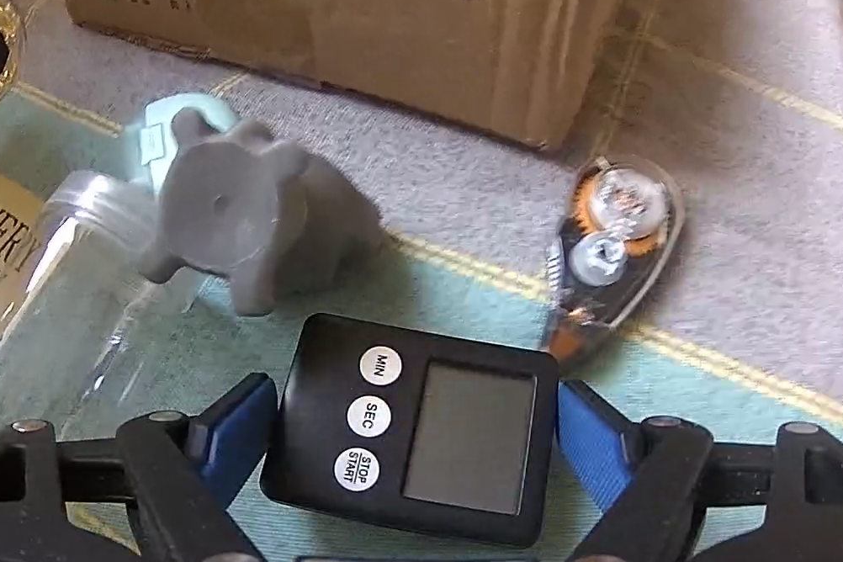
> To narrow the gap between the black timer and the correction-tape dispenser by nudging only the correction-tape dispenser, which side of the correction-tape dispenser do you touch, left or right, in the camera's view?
right
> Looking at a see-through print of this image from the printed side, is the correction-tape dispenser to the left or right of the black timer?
right
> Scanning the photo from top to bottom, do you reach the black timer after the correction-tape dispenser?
yes
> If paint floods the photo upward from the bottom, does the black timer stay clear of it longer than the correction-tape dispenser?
no
